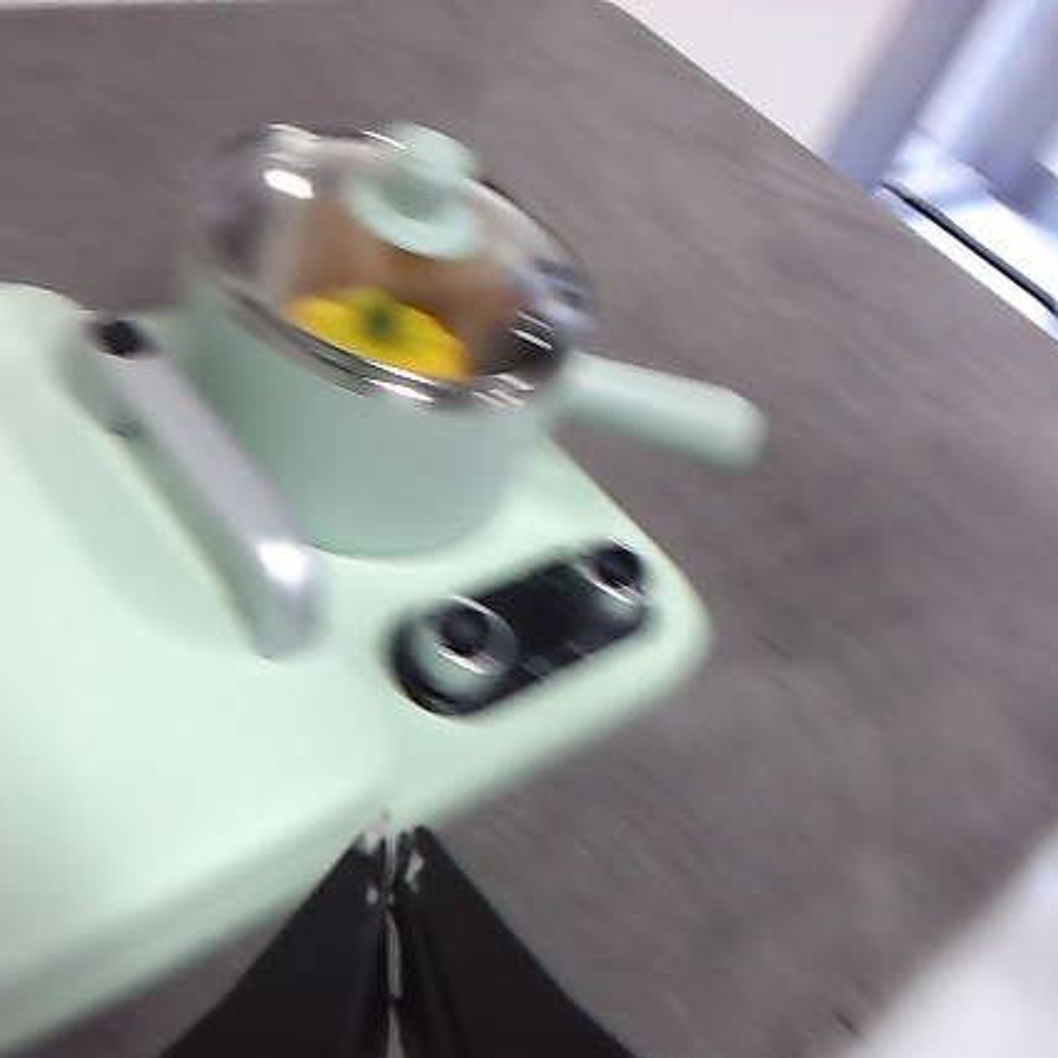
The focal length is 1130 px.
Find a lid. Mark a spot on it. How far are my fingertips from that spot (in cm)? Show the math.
Where the fingertips would meet: at (403, 868), depth ≈ 12.3 cm
Lid: at (366, 249), depth ≈ 43.6 cm
Ahead = object depth − fingertip depth = 43.6 − 12.3 = 31.3 cm
Right of the fingertips ≈ -1.2 cm
Down from the fingertips ≈ -16.4 cm
Straight-line distance = √(ahead² + right² + down²) = √(31.3² + (-1.2)² + (-16.4)²) = 35.4 cm
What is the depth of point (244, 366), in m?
0.397
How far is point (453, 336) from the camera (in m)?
0.456
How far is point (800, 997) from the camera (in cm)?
43.8
